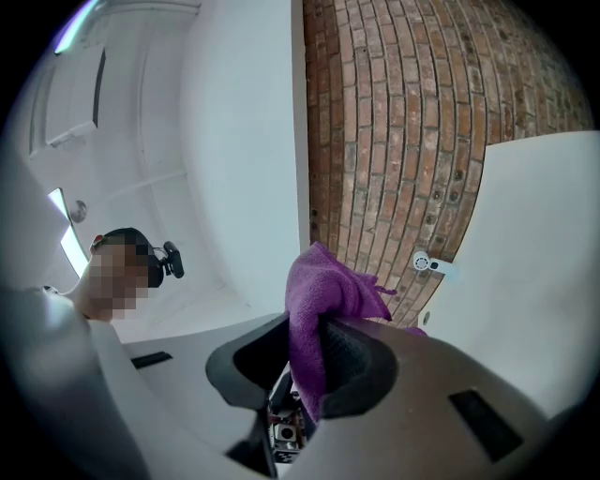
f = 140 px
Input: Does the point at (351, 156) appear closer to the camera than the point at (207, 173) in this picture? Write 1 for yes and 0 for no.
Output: 1
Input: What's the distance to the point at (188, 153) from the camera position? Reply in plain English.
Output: 1086 millimeters.
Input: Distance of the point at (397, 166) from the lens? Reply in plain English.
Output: Maybe 426 millimeters.
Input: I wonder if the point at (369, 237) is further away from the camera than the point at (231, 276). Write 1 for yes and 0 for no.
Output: 0
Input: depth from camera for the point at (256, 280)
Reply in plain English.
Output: Roughly 1202 millimeters.
